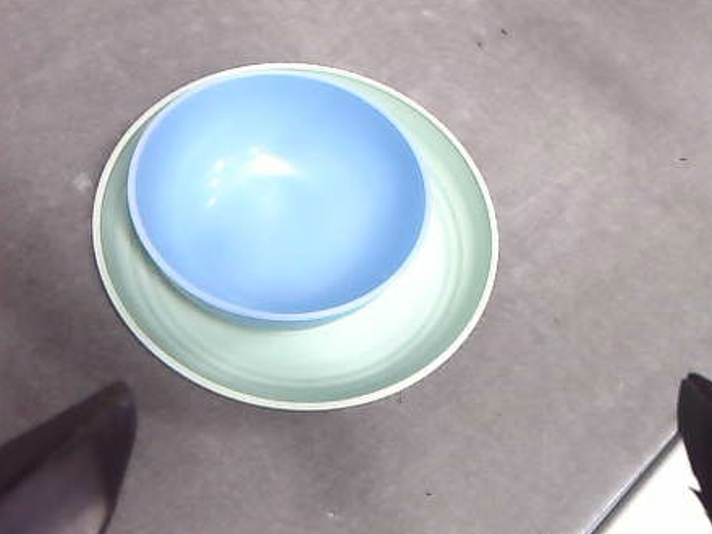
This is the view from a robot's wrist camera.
[request] is point column 131, row 65 further away than 20 cm from cam
Return JSON.
[reply] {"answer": true}
[request] From this vantage point, how far off is point column 691, row 115 in centimetres? Return JSON.
[reply] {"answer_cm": 48.7}
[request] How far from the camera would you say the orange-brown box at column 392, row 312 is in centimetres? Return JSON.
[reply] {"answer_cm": null}
